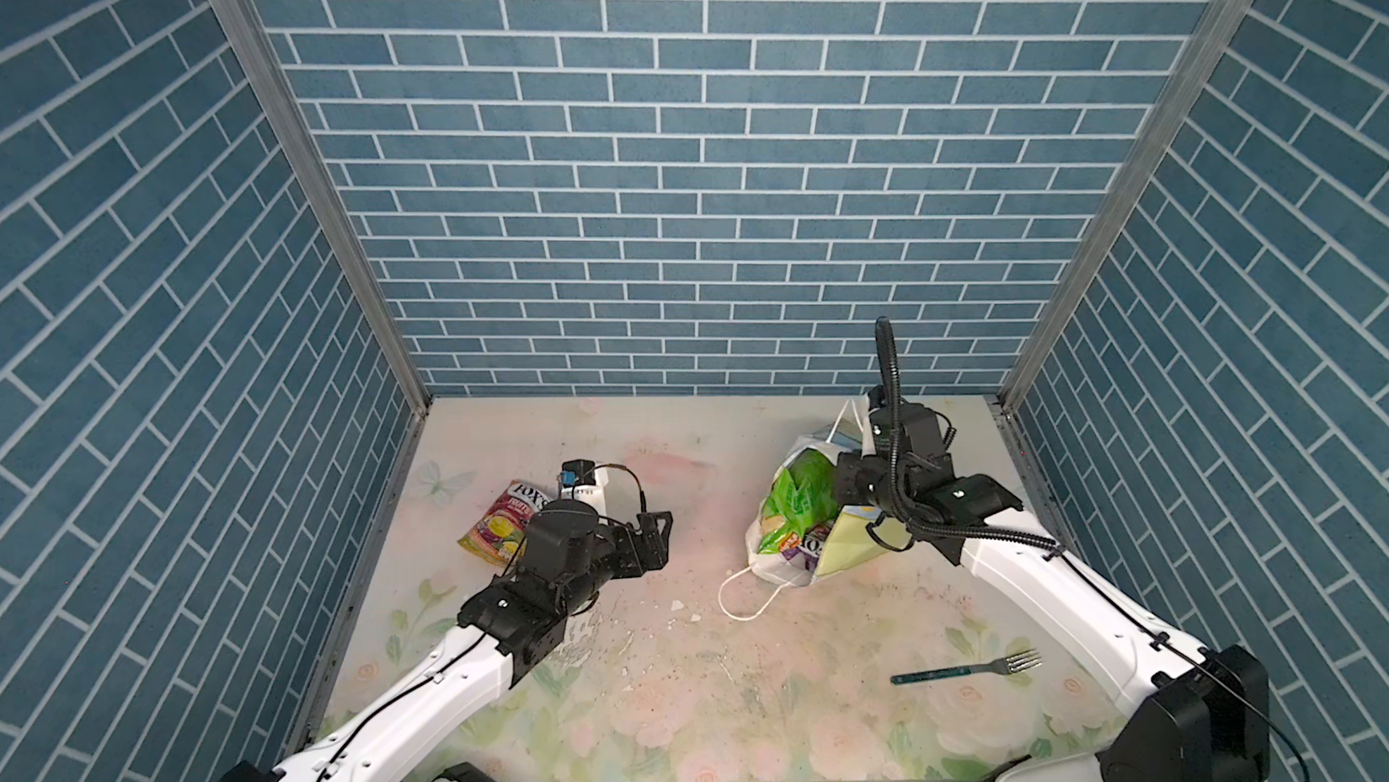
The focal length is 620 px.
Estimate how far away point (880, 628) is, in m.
0.94
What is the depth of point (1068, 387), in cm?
110.6
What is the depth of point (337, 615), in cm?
99.6
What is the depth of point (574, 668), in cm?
89.4
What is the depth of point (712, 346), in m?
1.19
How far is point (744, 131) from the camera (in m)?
0.89
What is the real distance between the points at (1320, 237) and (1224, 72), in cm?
28.6
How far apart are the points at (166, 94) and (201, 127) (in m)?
0.05
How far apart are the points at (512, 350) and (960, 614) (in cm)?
91.5
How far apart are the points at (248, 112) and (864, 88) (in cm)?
82.7
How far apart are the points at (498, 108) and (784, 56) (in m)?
0.40
